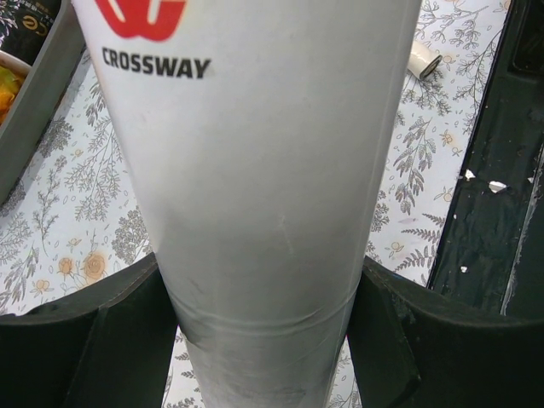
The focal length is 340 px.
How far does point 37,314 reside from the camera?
0.067 m

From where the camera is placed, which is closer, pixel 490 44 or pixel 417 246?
pixel 417 246

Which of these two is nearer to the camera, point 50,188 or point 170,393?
point 170,393

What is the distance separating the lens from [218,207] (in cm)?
6.6

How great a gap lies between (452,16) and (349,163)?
1.404 ft

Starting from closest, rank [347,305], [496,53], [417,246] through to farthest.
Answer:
1. [347,305]
2. [417,246]
3. [496,53]

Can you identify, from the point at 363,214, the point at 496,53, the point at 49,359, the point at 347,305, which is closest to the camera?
the point at 49,359

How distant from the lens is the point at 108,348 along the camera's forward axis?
0.072m

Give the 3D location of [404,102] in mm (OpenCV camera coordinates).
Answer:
(147, -112, 372)

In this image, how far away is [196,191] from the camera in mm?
65

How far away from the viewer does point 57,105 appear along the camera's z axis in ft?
1.473

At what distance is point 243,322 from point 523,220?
0.349m

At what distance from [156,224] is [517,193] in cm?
37.3

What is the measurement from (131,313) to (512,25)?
0.475m

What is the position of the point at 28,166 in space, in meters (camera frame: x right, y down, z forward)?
(-0.324, -0.050, 0.435)

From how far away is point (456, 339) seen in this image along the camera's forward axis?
0.056m

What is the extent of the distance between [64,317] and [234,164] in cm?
4.5

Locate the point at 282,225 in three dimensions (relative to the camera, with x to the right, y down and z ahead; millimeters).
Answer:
(2, 4, 69)

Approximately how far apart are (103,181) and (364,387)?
0.398 m

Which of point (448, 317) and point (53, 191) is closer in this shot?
point (448, 317)

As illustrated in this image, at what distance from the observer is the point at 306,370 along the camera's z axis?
0.352 ft

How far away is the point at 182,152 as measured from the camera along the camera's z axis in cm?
6.1

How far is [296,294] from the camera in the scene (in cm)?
8.2
